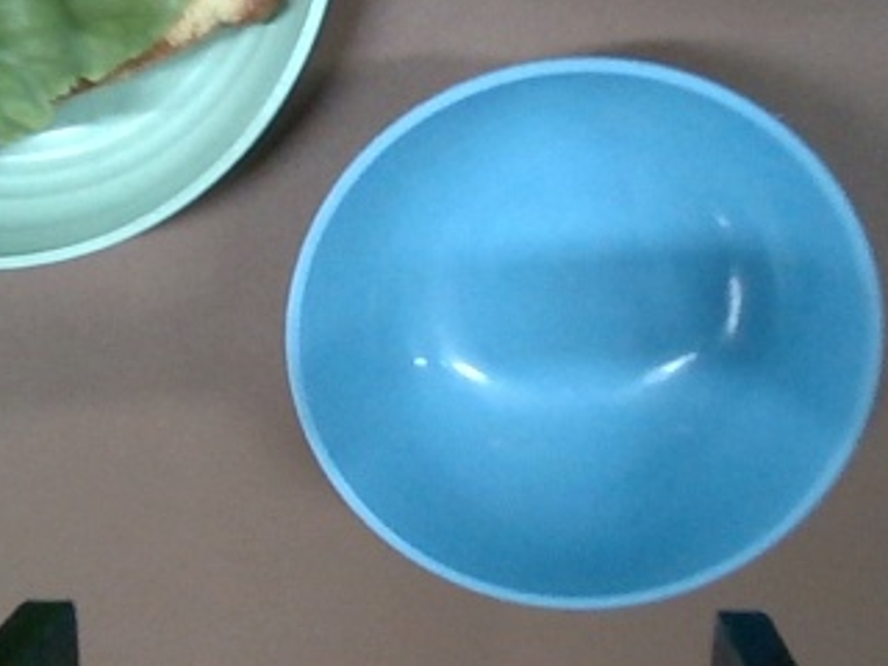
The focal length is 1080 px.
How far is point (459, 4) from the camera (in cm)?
27.6
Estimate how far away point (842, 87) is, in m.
0.28
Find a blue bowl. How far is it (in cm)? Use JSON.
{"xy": [584, 331], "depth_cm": 29.2}
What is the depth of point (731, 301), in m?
0.28
